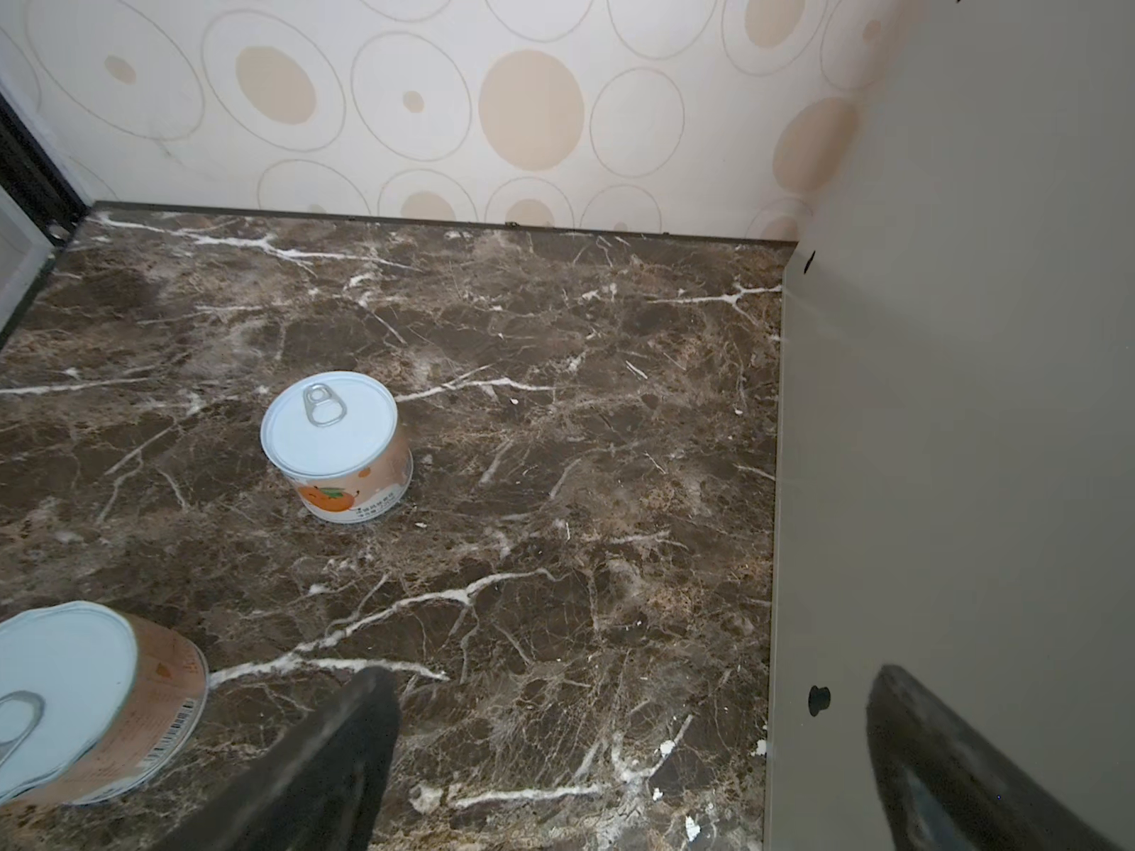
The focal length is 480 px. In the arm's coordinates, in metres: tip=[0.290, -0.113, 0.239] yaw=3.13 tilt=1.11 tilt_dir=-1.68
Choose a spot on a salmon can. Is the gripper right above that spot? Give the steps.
Salmon can: at (335, 442)
Spot straight below the gripper: (545, 769)
Error right in the image: about -0.147 m
Error up in the image: about 0.154 m
Image right, in the arm's axes = (cos(yaw), sin(yaw)) = (cos(3.13), sin(3.13)) = (-1.000, 0.012)
Image up, in the arm's axes = (-sin(yaw), cos(yaw)) = (-0.012, -1.000)
Move = error right * image right + error up * image up = -0.147 * (-1.000, 0.012) + 0.154 * (-0.012, -1.000) = (0.145, -0.156) m
New position = tip + move = (0.290, -0.113) + (0.145, -0.156) = (0.435, -0.269) m
Distance to move = sqrt(0.145^2 + (-0.156)^2) = 0.213 m
Lined up (within 0.02 m)? 0.213 >= 0.02, so no
